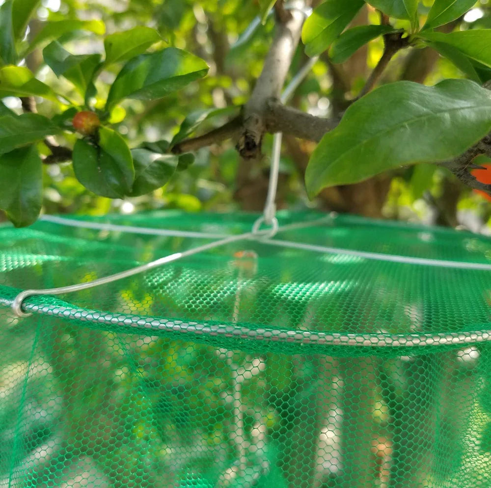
Width of the twig at column 210, row 137 please. [millimeters] Answer in JSON.
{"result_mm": 6}

How wide is the glossy leaf at column 156, row 75, so I know how far to open the claw in millimeters? Answer in JSON.
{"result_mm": 20}

Please report the distance between the lens and the glossy leaf at column 156, row 75. [millimeters] Answer in JSON.
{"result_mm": 316}

please estimate depth for the white hanging wire at column 276, row 157
[millimeters] Answer in JSON.
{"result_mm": 409}

